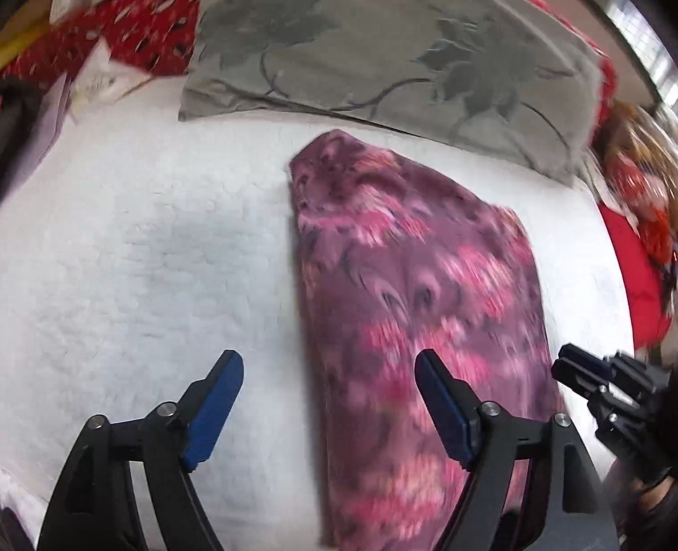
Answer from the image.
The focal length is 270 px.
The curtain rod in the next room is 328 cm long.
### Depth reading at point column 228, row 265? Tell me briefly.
Maybe 18.4 cm.

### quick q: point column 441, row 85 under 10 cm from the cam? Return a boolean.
False

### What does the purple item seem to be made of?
It seems to be made of soft fabric.

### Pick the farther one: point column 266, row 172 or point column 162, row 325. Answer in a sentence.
Point column 266, row 172 is further.

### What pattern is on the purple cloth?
Pink flowers

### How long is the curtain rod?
328 cm

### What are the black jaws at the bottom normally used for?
Gripping

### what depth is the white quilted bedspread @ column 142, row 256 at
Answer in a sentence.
The white quilted bedspread @ column 142, row 256 sits about 17.8 cm away.

